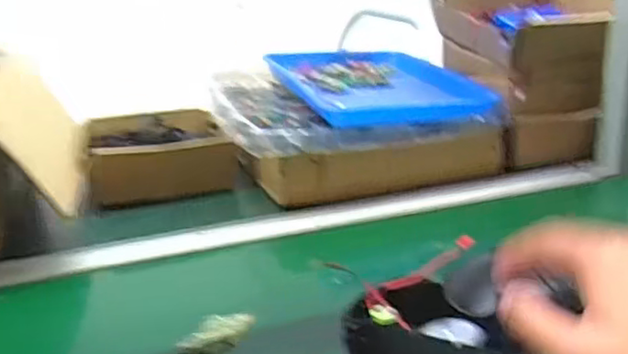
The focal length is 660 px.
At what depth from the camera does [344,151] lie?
0.781 m

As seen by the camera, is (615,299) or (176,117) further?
(176,117)

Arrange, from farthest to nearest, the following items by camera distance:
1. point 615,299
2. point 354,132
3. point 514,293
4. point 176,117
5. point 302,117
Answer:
1. point 176,117
2. point 302,117
3. point 354,132
4. point 514,293
5. point 615,299

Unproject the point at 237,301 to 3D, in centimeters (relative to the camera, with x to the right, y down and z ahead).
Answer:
(-9.9, 16.4, 86.2)

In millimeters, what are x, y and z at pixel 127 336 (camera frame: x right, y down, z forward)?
(-229, 198, 817)

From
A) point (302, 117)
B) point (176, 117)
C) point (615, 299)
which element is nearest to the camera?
point (615, 299)

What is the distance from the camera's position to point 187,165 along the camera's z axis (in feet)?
2.955

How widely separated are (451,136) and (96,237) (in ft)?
1.491

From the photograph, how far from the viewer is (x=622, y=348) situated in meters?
0.288

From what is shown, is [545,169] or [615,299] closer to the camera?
[615,299]

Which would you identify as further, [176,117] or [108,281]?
[176,117]

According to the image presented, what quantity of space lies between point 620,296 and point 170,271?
0.631 meters

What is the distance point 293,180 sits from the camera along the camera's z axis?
78.6 cm

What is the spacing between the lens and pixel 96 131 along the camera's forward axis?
3.110 ft

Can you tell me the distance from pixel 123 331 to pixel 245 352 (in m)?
0.157

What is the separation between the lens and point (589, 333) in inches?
11.71

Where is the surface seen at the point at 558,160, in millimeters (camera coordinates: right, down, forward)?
(339, -21, 899)

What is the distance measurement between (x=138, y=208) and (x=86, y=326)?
0.156m

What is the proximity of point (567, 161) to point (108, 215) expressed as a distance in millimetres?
610

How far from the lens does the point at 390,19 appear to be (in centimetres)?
173.5

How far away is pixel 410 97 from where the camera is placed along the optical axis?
933mm

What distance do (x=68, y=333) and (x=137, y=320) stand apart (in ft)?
0.261

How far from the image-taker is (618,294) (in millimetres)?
297
